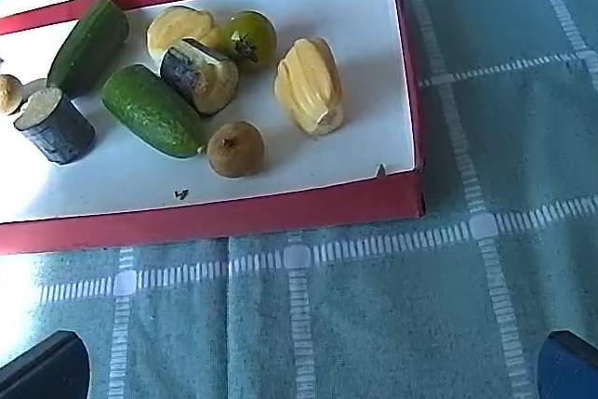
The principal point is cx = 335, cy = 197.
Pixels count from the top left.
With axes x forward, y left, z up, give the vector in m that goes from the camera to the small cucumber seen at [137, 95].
[0.376, 0.098, 0.042]
